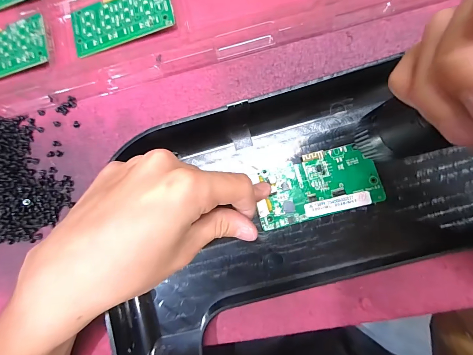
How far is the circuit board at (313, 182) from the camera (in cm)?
22.7
